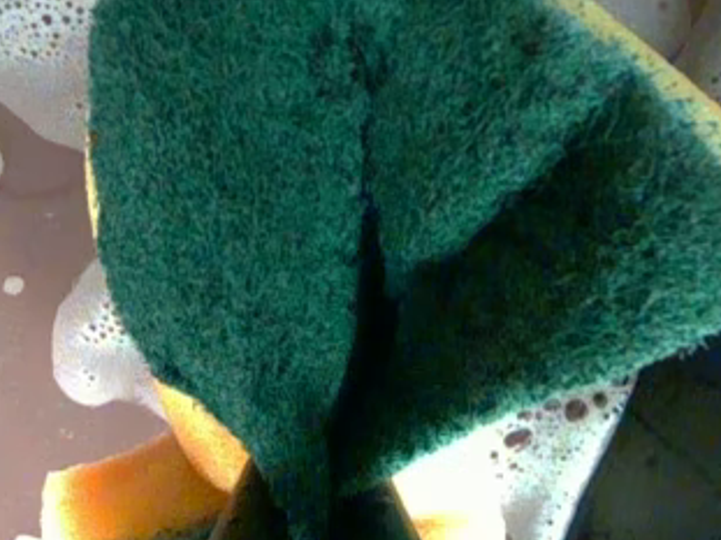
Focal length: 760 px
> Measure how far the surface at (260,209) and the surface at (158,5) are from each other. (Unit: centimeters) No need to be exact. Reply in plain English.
Roughly 3 centimetres.
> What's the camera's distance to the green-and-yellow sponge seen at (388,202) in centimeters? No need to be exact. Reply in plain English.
8 centimetres, roughly.
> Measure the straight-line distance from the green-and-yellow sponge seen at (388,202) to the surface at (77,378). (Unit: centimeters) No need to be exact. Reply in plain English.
Straight line: 9 centimetres.
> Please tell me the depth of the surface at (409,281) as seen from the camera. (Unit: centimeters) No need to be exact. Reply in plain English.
9 centimetres.
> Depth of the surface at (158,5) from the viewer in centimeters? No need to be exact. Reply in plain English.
Around 8 centimetres.
